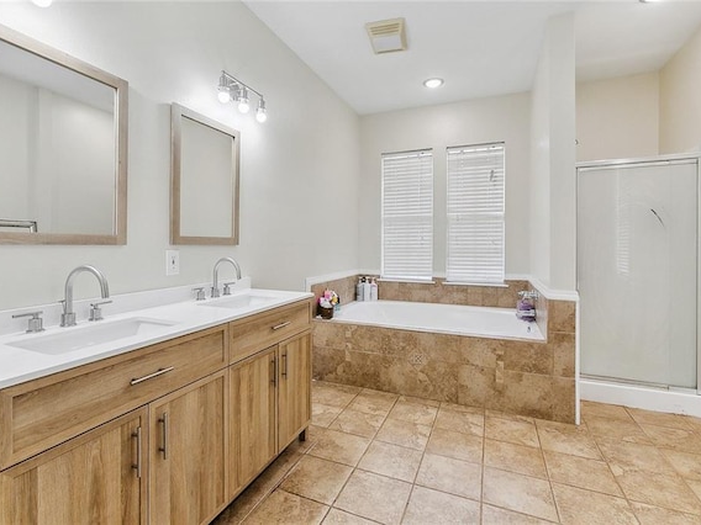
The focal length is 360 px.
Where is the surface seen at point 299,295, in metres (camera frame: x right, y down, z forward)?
(-0.29, 0.18, 1.97)

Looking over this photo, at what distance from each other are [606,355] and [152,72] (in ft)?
11.3

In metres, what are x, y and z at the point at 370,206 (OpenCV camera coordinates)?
(0.23, -0.64, 4.11)

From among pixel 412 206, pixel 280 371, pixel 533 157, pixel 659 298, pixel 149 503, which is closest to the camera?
pixel 149 503

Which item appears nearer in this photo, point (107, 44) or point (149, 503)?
point (149, 503)

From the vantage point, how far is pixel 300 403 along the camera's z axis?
1.92 m

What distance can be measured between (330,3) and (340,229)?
192cm

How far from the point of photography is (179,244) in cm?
176

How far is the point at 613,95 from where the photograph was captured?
332 centimetres

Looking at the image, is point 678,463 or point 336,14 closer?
point 678,463

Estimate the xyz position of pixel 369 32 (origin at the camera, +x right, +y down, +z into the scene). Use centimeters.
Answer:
(13, -162, 251)

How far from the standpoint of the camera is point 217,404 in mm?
1345

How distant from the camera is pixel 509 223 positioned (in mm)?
3612

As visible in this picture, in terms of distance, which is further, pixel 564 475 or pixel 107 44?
pixel 564 475

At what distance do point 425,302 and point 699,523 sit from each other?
2.48 metres

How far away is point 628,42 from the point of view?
2.75m

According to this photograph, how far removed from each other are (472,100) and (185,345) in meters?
3.64

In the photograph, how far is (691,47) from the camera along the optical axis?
2695mm

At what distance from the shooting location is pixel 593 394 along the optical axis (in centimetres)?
273

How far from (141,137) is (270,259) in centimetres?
113

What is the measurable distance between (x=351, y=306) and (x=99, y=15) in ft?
9.48

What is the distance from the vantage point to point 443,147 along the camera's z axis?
3786mm

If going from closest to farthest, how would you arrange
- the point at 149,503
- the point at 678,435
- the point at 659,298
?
1. the point at 149,503
2. the point at 678,435
3. the point at 659,298
